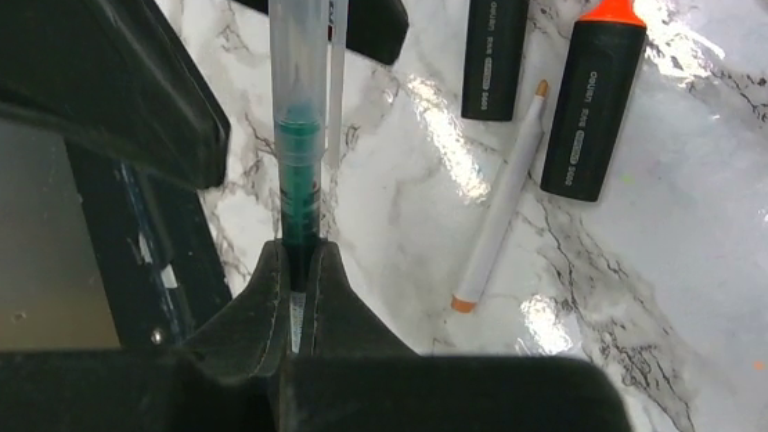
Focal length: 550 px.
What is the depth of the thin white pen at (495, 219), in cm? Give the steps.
Actual span: about 11.0 cm
Edge pixels: (461, 311), (547, 85)
Span in the image = sqrt((547 - 461)^2 + (311 - 85)^2) = 242 px
Depth = focal length * actual span / span in the image = 550 * 11.0 / 242 = 25.0 cm
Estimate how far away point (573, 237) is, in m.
0.237
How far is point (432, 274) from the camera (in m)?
0.273
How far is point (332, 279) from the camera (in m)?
0.114
